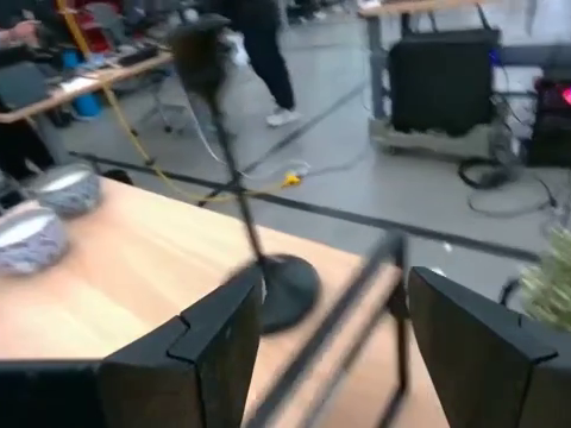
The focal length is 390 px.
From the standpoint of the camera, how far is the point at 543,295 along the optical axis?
0.227 metres

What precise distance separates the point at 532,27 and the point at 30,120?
9.651ft

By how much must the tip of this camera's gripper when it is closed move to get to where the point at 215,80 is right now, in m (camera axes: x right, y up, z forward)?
(-0.046, 0.081, 0.070)

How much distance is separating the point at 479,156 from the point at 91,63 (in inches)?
105.66

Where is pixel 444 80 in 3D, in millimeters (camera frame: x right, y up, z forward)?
(893, 751, 2128)

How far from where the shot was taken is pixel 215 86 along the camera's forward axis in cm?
18.1

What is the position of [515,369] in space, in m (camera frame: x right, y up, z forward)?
(0.037, -0.025, 0.060)

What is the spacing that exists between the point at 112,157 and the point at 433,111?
8.941ft

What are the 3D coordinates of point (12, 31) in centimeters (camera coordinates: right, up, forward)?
(-140.9, 94.3, 201.5)

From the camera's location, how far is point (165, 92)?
4269mm

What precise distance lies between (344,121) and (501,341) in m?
3.179

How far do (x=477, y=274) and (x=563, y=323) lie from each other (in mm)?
1467

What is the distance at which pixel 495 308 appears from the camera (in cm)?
7.6

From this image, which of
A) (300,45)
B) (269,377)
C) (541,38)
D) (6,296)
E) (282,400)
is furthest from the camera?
(300,45)

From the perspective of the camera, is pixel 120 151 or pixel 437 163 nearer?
pixel 437 163

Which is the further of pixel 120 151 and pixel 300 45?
pixel 300 45

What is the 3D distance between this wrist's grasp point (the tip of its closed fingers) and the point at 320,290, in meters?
0.154

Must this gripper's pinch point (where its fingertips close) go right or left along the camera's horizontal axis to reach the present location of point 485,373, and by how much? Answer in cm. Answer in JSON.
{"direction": "right", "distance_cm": 2.2}

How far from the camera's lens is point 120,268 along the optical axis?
325mm

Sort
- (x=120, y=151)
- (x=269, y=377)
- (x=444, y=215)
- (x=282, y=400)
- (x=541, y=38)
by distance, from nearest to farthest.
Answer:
(x=282, y=400) < (x=269, y=377) < (x=444, y=215) < (x=541, y=38) < (x=120, y=151)

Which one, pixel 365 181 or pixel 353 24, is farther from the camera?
pixel 353 24

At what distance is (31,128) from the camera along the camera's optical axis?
7.846 feet

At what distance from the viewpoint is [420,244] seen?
1.733 metres

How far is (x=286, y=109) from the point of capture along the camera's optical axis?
10.933 feet

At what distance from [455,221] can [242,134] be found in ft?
6.766

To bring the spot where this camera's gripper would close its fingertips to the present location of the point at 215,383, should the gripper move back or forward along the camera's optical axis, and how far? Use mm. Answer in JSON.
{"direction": "back", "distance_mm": 42}

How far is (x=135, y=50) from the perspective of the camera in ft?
9.422
